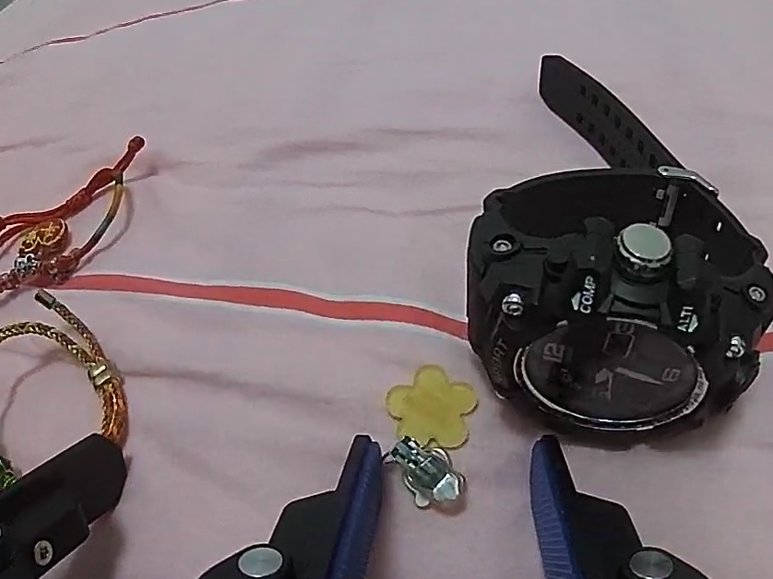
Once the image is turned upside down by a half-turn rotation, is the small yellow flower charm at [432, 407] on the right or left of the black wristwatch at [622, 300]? right
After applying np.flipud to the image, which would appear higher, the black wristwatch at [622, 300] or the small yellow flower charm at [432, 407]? the small yellow flower charm
